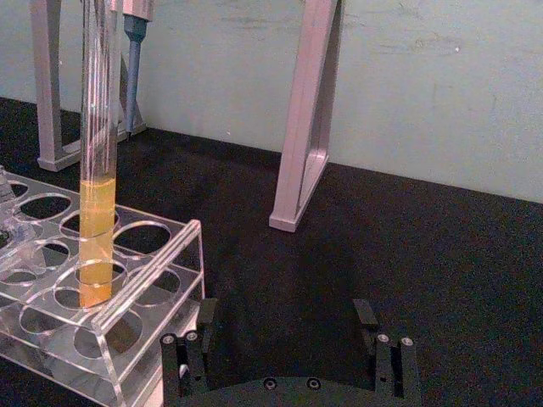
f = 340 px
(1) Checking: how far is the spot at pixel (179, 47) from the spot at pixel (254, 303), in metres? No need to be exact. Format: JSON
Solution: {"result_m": 0.36}
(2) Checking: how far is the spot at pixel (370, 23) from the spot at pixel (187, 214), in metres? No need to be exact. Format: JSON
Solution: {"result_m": 0.28}
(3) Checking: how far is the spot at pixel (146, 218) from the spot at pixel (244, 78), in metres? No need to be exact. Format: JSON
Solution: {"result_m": 0.30}
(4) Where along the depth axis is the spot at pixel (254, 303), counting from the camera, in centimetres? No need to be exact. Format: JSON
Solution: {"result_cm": 23}
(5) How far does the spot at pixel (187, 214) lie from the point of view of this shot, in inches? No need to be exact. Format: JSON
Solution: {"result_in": 13}
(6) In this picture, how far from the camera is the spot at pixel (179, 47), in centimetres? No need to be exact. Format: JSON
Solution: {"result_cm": 44}
